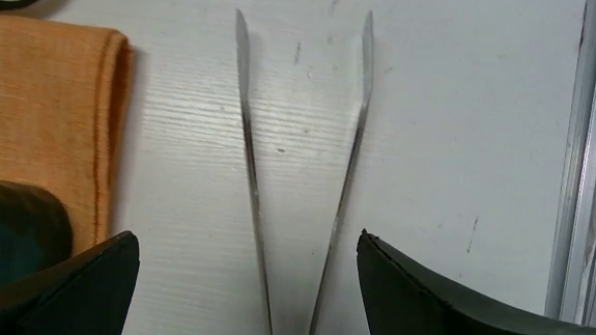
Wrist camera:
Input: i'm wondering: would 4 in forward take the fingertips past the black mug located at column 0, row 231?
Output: Yes
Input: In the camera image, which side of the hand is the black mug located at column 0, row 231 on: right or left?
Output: Left
